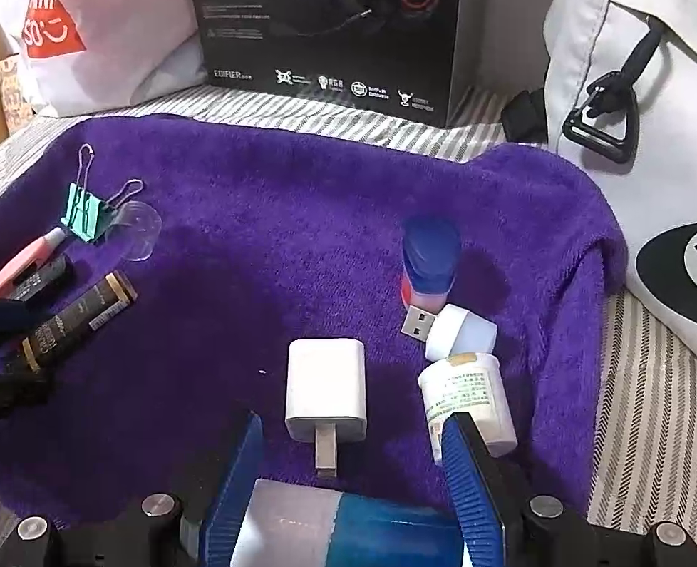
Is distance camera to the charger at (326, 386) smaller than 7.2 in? yes
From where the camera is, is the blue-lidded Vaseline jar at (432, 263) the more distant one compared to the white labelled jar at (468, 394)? yes
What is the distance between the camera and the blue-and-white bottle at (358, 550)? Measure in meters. 0.096 m
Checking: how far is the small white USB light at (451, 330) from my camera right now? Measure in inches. 6.0 in
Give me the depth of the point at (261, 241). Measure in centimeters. 21.5 cm
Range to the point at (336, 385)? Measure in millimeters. 136 mm
